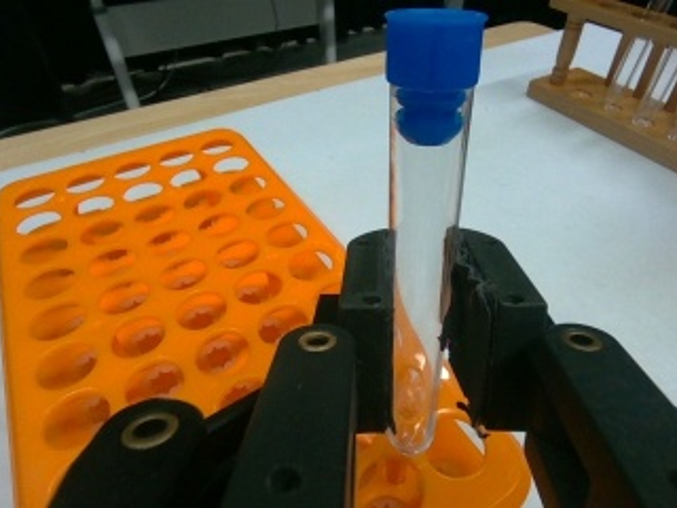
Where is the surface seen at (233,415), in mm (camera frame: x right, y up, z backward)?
(-16, -25, -71)

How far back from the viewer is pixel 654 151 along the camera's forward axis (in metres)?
0.325

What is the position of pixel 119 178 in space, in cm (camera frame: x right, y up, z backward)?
(-11.0, 3.8, -24.3)

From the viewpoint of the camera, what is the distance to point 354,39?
7.700 feet

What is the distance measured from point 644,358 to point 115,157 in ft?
0.942

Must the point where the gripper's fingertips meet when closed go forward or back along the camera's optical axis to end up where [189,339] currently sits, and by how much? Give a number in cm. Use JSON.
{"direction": "forward", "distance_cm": 5.3}

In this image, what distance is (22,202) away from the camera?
9.29 inches

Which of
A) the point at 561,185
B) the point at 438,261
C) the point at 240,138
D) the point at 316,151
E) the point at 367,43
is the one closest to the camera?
the point at 438,261

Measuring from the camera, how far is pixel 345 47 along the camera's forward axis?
2270mm

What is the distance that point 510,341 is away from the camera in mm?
72

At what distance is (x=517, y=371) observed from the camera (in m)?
0.073

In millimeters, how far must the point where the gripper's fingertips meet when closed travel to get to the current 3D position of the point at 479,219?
189

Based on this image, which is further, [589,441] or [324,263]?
[324,263]

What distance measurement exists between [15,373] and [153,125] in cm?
31.3

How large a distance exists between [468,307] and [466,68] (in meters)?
0.040

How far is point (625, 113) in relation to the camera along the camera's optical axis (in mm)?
355

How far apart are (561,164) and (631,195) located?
54mm

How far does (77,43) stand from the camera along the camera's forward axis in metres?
1.850

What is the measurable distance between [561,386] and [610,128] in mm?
366

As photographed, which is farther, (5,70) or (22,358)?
(5,70)

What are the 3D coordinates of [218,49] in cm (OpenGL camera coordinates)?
(-52.7, 91.1, -209.7)

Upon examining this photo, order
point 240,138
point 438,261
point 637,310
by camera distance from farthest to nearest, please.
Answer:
point 240,138 > point 637,310 > point 438,261

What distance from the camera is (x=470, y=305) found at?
79 mm

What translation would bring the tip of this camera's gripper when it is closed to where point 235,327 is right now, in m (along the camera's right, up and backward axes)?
(-0.056, -0.018, -0.056)

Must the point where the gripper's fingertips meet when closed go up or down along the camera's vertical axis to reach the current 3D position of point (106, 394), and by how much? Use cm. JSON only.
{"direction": "down", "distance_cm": 3.7}

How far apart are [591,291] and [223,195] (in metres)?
0.198

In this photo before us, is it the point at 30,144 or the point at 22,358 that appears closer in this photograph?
the point at 22,358
